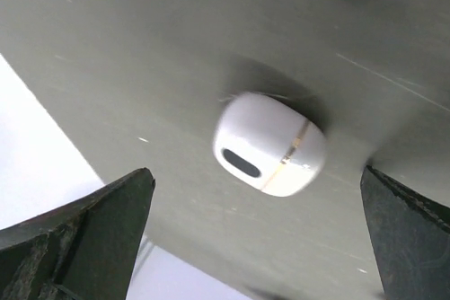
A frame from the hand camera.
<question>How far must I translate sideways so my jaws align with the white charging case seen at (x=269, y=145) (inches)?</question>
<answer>0.2 right</answer>
